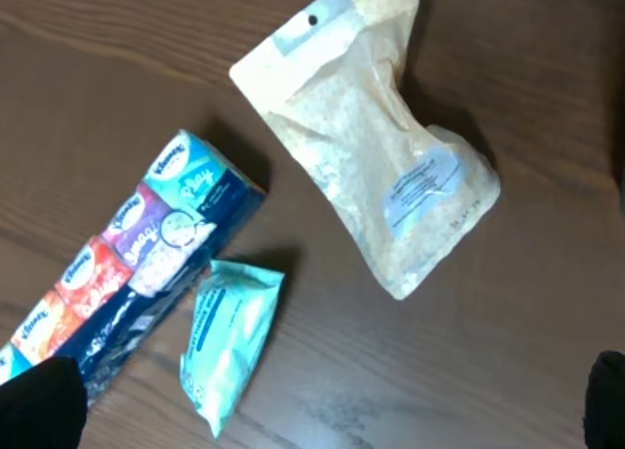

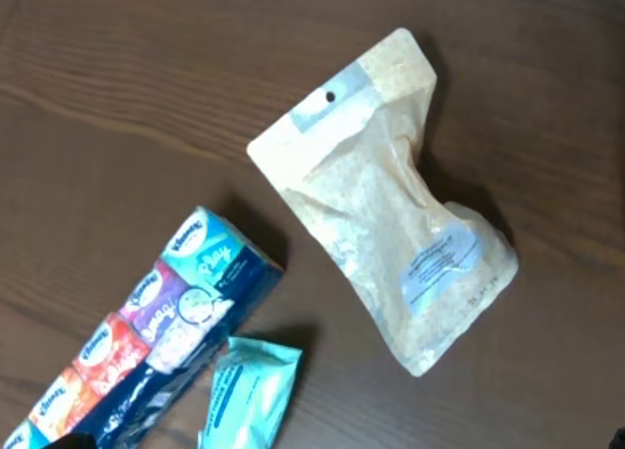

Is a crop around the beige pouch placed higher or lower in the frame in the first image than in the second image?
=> higher
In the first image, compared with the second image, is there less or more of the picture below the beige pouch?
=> more
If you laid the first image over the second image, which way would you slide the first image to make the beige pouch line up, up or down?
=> down
